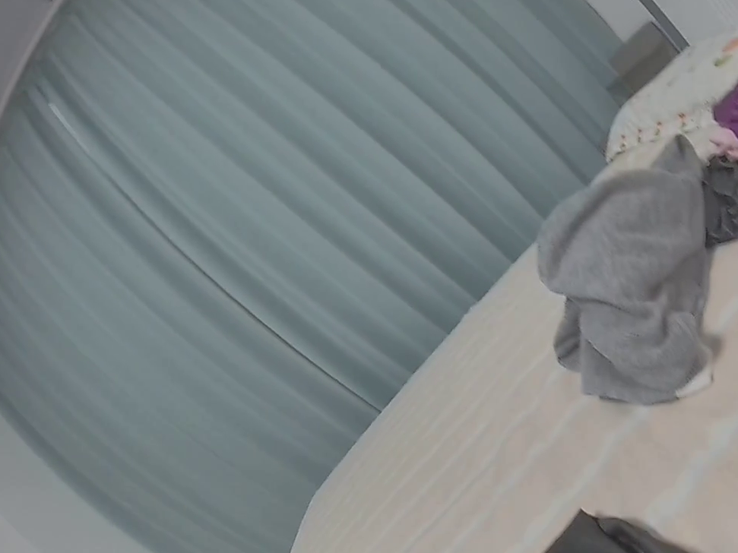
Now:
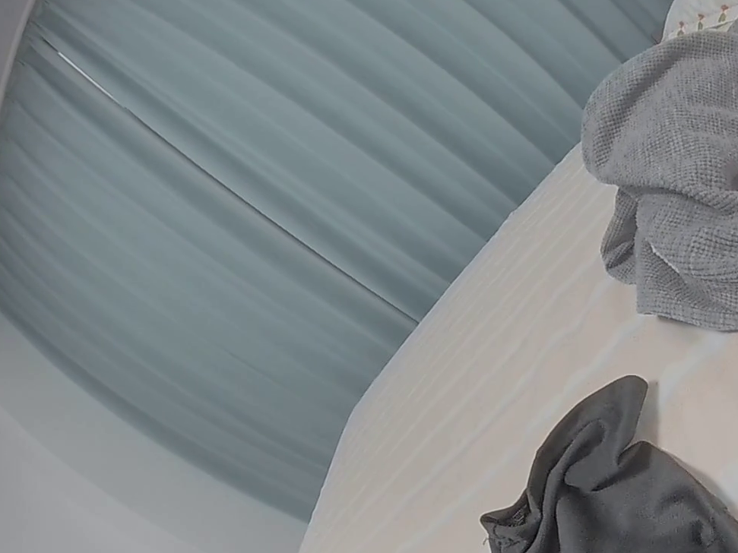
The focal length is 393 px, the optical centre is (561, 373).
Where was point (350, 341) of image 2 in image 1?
[312, 428]
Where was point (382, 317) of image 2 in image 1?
[345, 405]
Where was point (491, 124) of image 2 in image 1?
[454, 226]
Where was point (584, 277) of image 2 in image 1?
[540, 367]
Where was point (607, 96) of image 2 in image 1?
[556, 225]
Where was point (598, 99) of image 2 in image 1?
[549, 228]
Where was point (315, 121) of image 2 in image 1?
[291, 213]
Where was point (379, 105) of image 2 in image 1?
[352, 203]
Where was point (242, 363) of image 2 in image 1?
[202, 444]
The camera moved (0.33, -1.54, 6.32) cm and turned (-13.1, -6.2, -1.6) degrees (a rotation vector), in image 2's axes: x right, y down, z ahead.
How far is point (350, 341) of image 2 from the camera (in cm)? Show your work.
In image 1: (312, 428)
Lens distortion: too large to triangulate
Depth ≈ 150.6 cm
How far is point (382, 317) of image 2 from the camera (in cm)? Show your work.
In image 1: (345, 405)
Lens distortion: too large to triangulate
Depth ≈ 147.1 cm
